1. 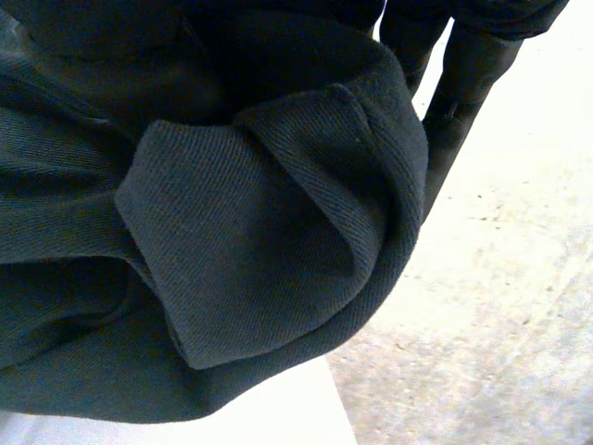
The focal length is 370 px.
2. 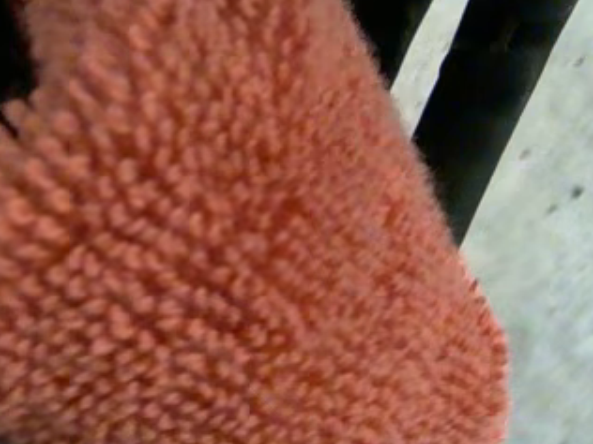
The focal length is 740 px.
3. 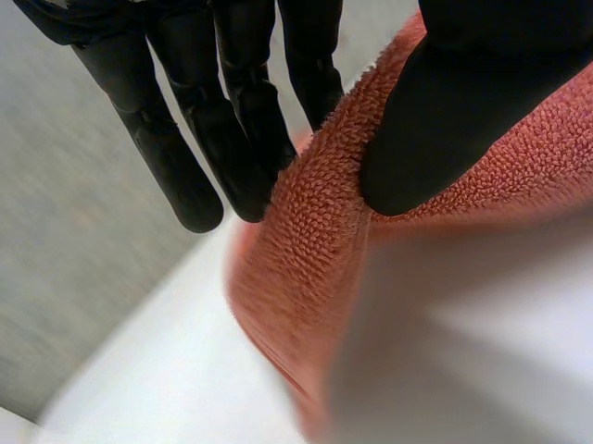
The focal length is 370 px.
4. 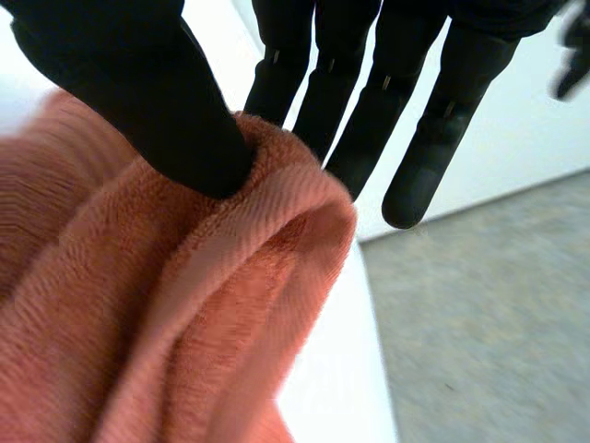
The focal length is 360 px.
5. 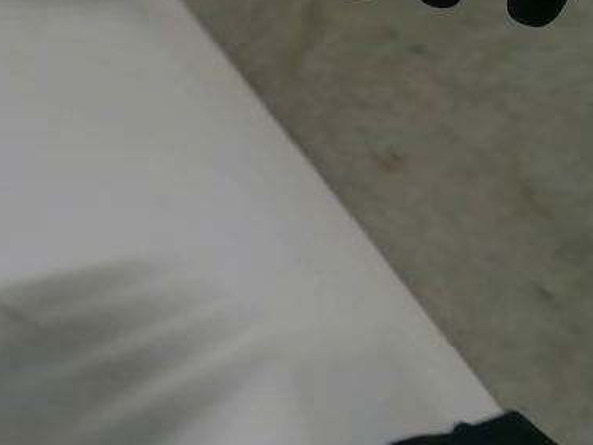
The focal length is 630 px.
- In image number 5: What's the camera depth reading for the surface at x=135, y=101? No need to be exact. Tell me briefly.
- 18in, roughly.
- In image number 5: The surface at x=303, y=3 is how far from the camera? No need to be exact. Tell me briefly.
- 28in.
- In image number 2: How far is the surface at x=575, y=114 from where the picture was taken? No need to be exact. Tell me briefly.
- Somewhere near 21in.
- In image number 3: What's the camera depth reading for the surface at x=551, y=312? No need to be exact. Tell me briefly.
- Around 6in.
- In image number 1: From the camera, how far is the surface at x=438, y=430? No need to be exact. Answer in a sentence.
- It's 28in away.
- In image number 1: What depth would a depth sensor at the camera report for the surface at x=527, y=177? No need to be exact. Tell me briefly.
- Roughly 22in from the viewpoint.
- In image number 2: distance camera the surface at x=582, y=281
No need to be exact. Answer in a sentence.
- The depth is 20in.
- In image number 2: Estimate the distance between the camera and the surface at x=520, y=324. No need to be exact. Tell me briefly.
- Around 20in.
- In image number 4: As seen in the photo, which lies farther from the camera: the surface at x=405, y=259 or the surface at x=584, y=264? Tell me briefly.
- Farther: the surface at x=405, y=259
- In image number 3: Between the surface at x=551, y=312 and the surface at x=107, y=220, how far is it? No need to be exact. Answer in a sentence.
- That's roughly 21in.
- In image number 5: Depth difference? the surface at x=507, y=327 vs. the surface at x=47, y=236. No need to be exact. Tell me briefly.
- 15in.
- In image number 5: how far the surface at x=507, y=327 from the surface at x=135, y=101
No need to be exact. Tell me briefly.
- Roughly 17in in a straight line.
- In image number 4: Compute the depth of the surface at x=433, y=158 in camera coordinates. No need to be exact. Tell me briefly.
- Close to 5in.
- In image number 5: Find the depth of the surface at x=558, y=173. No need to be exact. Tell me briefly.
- Close to 25in.
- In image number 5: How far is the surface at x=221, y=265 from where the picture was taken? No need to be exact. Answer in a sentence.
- That's 15in.
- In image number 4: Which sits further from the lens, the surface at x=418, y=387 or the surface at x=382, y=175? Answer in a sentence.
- The more distant is the surface at x=382, y=175.
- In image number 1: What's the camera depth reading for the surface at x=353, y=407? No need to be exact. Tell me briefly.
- Estimated at 26in.
